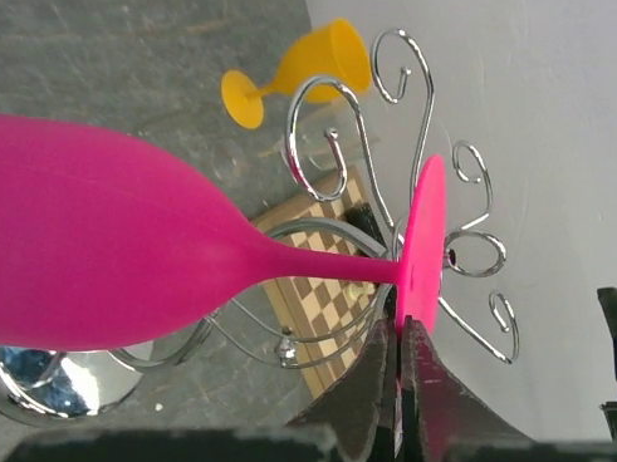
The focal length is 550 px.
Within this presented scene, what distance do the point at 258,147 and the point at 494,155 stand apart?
36.6 cm

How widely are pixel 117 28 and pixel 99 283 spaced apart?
49.3 cm

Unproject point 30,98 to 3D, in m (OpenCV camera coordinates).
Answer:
(-0.225, -0.109, 0.502)

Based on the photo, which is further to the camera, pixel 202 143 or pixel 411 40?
pixel 411 40

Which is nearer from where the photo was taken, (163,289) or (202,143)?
(163,289)

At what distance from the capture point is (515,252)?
833 mm

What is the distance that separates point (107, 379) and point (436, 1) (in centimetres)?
69.9

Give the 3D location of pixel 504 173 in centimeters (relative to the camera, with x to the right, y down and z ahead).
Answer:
(30.8, -9.1, 82.3)

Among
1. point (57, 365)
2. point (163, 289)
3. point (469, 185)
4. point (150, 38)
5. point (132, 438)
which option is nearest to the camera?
point (132, 438)

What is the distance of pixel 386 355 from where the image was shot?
0.356ft

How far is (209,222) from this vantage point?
6.95 inches

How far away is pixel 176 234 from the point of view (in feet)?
0.56

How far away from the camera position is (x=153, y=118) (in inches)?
23.77

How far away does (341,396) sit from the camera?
0.09 metres

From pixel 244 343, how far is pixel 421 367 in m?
0.55

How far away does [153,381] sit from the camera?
0.53 m

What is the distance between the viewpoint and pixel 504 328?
32.71 inches

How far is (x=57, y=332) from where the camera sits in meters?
0.17

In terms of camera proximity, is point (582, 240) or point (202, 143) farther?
point (582, 240)

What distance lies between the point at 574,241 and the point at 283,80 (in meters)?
0.49

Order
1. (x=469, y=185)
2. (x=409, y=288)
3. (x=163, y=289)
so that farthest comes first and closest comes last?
(x=469, y=185) → (x=163, y=289) → (x=409, y=288)

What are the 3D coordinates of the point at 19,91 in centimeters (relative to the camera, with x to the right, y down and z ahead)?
(-23.0, -11.3, 49.6)

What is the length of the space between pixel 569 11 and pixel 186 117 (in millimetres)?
544
